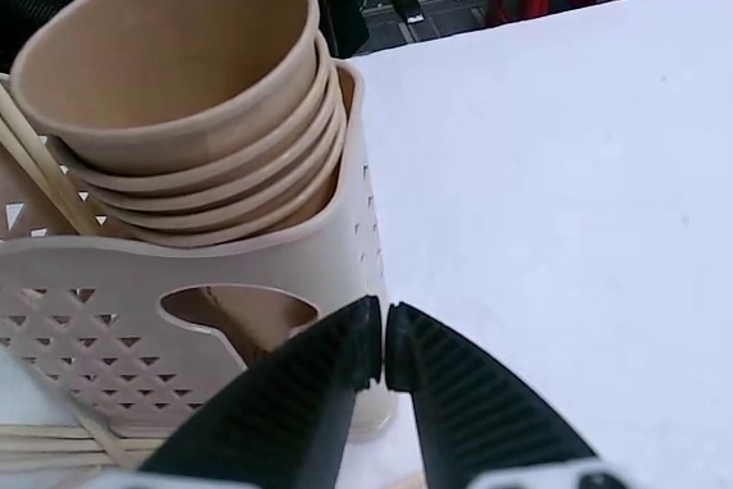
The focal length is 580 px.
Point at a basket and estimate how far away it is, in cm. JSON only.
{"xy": [129, 321], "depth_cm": 19.1}
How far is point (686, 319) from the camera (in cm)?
29.0
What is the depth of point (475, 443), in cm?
9.1
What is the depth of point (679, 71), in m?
0.402
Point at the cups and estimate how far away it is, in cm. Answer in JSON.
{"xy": [168, 65], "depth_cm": 17.3}
